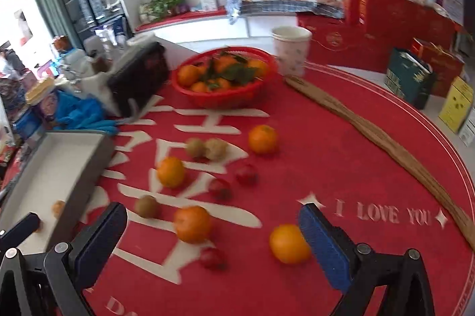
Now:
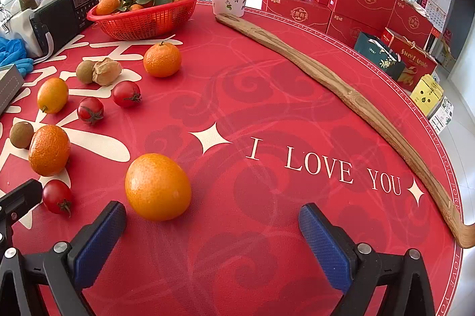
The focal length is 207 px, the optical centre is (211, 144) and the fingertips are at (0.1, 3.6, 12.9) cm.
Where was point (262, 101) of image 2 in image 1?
[339, 169]
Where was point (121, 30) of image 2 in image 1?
[212, 104]
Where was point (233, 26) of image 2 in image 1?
[304, 93]
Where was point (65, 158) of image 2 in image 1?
[210, 229]
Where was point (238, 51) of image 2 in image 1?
[312, 120]
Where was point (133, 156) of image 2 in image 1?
[264, 224]
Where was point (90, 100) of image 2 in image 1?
[219, 181]
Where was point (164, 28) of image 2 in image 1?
[250, 100]
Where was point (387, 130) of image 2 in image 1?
[421, 175]
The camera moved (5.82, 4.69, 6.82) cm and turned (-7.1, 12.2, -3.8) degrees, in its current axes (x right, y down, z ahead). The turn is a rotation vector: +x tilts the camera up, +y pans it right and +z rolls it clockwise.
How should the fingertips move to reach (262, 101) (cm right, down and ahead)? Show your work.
Same point in image 1: (339, 169)
Lens distortion: too large to triangulate
Depth by eye ≈ 17.0 cm
Right of the camera = (x − centre x) × depth / focal length = (262 − 211) × 17.0 / 207 = 4.2 cm
Down from the camera = (y − centre y) × depth / focal length = (101 − 144) × 17.0 / 207 = -3.5 cm
Offset = (right, down, depth) − fingertips = (4.2, -3.5, 17.0) − (0.1, 3.6, 12.9) = (4.1, -7.1, 4.1) cm
Between the fingers? no
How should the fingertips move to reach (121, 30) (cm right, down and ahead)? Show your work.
Same point in image 1: (212, 104)
Lens distortion: too large to triangulate
Depth by eye ≈ 21.4 cm
Right of the camera ≈ -11.4 cm
Down from the camera ≈ -14.3 cm
Offset = (right, down, depth) − fingertips = (-11.4, -14.3, 21.4) − (0.1, 3.6, 12.9) = (-11.5, -17.9, 8.5) cm
Between the fingers? no
